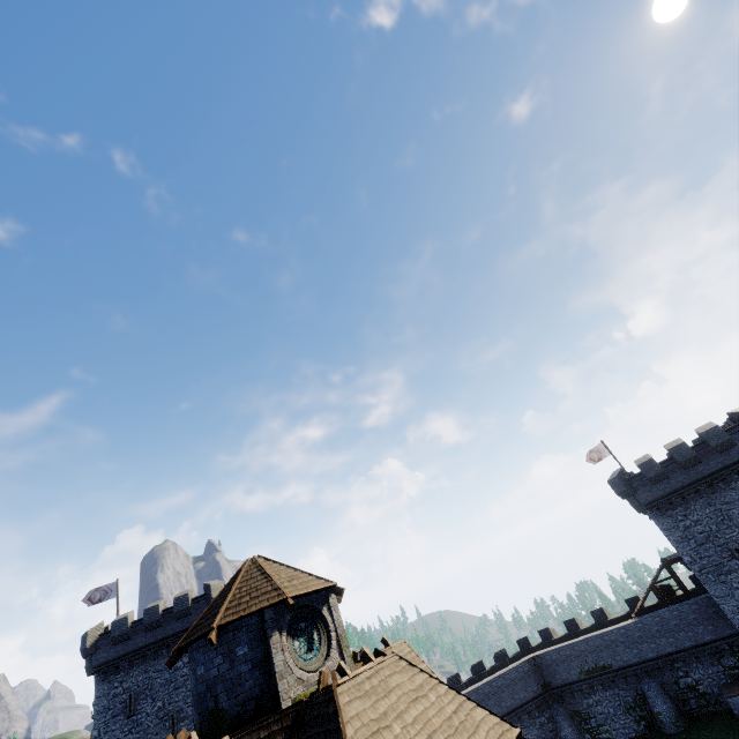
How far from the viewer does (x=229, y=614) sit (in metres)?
12.6

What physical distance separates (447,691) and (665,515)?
2805 cm

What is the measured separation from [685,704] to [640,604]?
22.4 feet

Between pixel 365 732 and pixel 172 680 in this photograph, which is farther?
pixel 172 680

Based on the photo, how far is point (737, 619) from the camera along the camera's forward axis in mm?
26297

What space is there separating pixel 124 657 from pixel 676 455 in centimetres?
4883

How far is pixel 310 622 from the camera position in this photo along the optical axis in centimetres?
1377

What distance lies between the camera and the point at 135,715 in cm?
2966

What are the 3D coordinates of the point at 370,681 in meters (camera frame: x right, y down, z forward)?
(0.02, 9.39, 11.11)

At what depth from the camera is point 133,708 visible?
1172 inches

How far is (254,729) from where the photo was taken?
1059 centimetres

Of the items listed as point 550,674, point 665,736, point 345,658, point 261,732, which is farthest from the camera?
point 550,674

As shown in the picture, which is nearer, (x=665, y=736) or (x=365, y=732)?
(x=365, y=732)

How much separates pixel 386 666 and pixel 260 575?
561cm

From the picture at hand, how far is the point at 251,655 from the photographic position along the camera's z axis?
39.1 feet

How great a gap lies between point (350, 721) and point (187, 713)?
101ft

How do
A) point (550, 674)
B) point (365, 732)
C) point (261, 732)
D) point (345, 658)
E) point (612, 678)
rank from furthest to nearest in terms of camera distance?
point (550, 674) > point (612, 678) > point (345, 658) > point (261, 732) > point (365, 732)

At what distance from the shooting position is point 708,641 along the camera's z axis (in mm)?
28938

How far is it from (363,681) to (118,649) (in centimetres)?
3307

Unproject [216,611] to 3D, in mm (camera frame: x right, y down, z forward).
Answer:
(-5451, 8618, 13164)

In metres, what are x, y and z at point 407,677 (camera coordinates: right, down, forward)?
(1.20, 9.86, 11.84)

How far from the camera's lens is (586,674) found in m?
33.0
